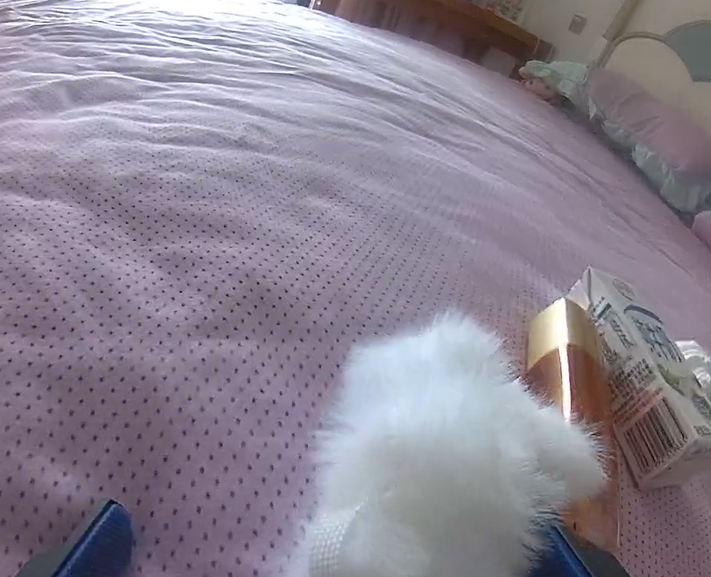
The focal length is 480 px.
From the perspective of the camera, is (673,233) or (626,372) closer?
(626,372)

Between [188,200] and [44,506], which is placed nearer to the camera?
[44,506]

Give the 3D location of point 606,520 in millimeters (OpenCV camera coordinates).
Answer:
(78, 66, 116)

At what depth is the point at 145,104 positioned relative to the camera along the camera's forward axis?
0.288 metres

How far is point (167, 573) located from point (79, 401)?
0.054 m

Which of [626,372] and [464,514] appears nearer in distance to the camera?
[464,514]

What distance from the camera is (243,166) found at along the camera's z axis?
0.814 feet

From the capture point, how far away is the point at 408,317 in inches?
7.60

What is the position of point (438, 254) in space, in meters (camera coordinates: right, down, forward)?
(0.042, -0.018, 0.242)

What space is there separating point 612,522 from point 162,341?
153 millimetres

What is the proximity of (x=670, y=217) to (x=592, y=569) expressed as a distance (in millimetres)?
1047

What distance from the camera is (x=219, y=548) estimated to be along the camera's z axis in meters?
0.098

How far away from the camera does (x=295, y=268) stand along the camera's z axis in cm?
19.0

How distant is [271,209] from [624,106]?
1324mm

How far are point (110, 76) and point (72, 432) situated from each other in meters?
0.321

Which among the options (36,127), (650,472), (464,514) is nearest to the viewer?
(464,514)

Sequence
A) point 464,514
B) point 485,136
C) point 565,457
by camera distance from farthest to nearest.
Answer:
point 485,136 > point 565,457 > point 464,514

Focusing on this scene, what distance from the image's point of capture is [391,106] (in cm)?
47.7

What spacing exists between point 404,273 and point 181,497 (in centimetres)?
14.3

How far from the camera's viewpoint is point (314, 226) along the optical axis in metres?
0.225

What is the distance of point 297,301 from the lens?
17.6cm

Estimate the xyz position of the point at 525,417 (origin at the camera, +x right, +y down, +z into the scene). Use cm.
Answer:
(4.1, 2.9, 10.5)

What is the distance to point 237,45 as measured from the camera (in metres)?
0.502
